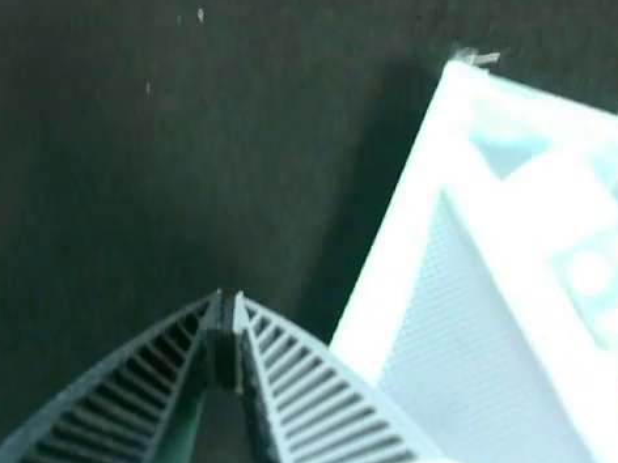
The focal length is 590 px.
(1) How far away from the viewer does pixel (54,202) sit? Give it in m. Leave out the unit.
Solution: 0.206
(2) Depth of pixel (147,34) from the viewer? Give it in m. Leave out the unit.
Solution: 0.218
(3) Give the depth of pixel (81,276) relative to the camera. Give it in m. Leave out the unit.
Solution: 0.199
